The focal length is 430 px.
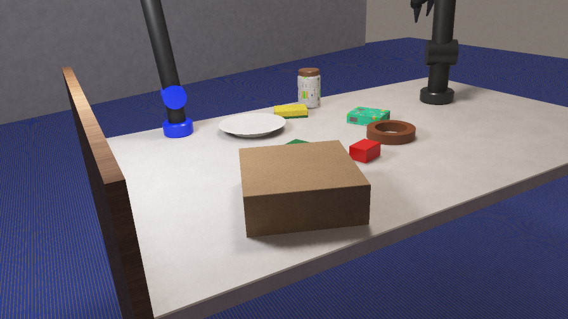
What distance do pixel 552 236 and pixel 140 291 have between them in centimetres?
172.8

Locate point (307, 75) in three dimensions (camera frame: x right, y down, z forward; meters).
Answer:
(0.068, -0.241, 1.239)

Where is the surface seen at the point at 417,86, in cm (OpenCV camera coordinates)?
(45.7, -25.1, 147.7)

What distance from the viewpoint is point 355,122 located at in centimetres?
113.4

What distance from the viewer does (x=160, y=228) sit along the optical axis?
0.70 meters

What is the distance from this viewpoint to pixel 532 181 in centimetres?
82.2

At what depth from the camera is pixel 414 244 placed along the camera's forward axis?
5.528 ft

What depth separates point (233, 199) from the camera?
78.0 centimetres

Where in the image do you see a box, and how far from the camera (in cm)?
[302, 188], 65.2 cm

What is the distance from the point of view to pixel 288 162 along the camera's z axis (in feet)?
2.45

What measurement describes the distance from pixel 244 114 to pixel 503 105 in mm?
742

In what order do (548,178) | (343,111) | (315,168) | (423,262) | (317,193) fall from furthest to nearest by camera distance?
1. (423,262)
2. (343,111)
3. (548,178)
4. (315,168)
5. (317,193)

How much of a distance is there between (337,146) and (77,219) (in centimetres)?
159.5

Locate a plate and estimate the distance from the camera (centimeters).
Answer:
[252,124], 115.9 centimeters

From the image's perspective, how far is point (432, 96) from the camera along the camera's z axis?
49.56 inches

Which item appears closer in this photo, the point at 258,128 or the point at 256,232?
the point at 256,232

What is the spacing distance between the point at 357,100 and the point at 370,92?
0.11 meters

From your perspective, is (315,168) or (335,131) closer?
(315,168)

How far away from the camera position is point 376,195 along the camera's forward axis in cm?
77.4

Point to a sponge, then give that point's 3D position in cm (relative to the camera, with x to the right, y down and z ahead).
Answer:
[291, 111], at (2.2, -13.4, 119.4)
